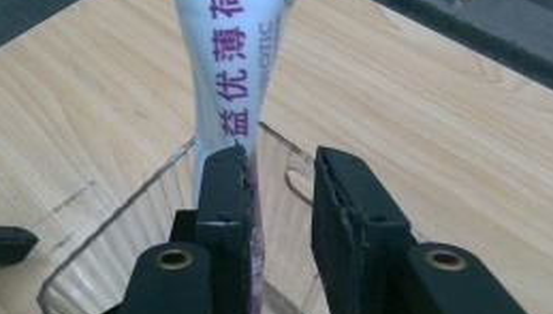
farther from camera: pixel (519, 1) or pixel (171, 255)? Pixel (519, 1).
does pixel (62, 133) sit further than 50 centimeters away from the lens No.
How far from the camera would you say pixel (297, 203) is? 18 centimeters.
Camera distance of pixel (472, 280)? 7 centimeters.
Estimate the true distance between pixel (519, 1) and pixel (385, 208). 154 centimeters.
how far away is pixel (62, 133) from pixel (472, 280) 29 centimeters.
how about pixel (385, 208), is it farther than 3 centimeters from the camera Yes.
